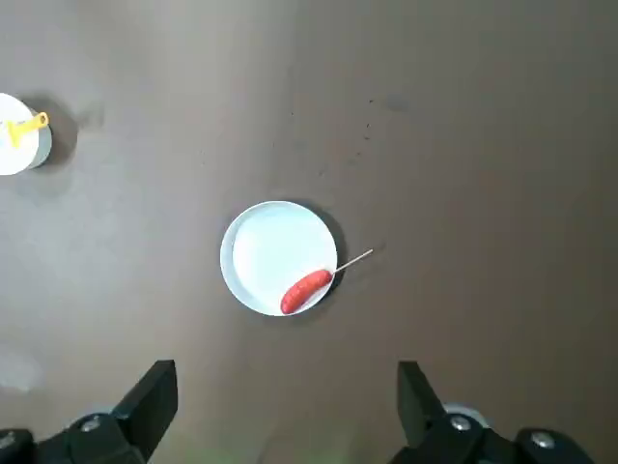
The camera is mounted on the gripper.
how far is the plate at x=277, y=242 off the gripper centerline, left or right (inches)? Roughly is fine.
2 inches left

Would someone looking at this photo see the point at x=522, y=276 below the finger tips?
no

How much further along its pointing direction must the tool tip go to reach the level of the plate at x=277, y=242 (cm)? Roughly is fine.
approximately 44 centimeters

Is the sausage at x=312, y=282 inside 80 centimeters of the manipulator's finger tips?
yes

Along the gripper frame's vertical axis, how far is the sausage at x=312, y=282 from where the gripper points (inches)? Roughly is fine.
3 inches down

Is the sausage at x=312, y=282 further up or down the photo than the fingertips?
up

